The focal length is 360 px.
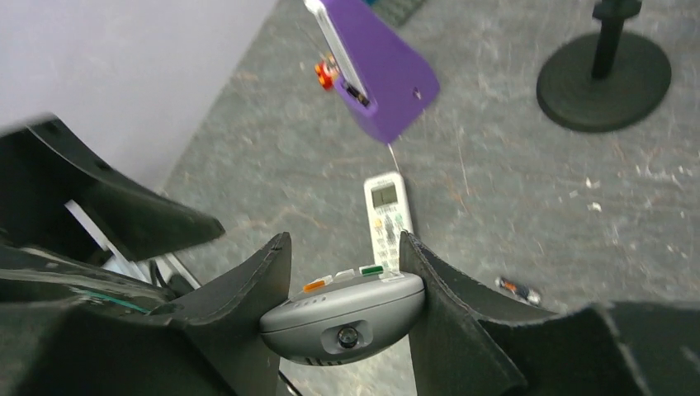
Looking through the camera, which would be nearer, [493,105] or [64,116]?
[493,105]

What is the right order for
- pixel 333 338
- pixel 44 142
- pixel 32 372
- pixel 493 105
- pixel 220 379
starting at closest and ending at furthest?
pixel 32 372 → pixel 220 379 → pixel 333 338 → pixel 44 142 → pixel 493 105

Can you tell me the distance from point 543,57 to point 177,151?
2.075ft

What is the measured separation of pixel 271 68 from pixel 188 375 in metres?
0.616

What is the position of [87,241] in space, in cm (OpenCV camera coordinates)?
(-16.5, 2.7, 22.4)

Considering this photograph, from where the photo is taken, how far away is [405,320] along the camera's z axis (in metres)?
0.098

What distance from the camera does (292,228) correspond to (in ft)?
1.632

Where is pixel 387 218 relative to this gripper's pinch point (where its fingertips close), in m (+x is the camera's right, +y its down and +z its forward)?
(0.047, 0.006, 0.266)

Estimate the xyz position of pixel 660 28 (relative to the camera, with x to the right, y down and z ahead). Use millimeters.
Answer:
(322, -176, 365)

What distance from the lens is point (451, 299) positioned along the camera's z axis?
7.8 cm

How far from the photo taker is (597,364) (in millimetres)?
35

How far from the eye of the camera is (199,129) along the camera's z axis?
25.64 inches

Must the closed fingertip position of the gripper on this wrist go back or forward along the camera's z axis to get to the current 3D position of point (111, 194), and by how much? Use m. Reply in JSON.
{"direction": "forward", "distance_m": 0.057}

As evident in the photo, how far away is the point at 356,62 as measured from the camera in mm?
364

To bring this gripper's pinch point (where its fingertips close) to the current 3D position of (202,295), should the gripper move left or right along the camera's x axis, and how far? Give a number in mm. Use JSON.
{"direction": "left", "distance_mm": 32}

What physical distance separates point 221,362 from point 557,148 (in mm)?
406

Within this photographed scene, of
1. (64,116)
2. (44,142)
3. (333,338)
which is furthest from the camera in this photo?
(64,116)

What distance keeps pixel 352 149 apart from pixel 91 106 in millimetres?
425

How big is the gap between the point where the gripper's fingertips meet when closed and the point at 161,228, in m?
0.131

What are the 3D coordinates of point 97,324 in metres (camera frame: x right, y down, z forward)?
(-0.027, 0.014, 0.038)

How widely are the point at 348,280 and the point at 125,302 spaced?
0.364 feet

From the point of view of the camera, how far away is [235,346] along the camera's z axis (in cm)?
7.2

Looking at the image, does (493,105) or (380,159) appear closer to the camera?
(493,105)

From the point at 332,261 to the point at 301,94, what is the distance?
0.887ft

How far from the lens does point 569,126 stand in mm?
372

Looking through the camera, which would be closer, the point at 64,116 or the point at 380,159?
the point at 380,159

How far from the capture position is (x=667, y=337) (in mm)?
32
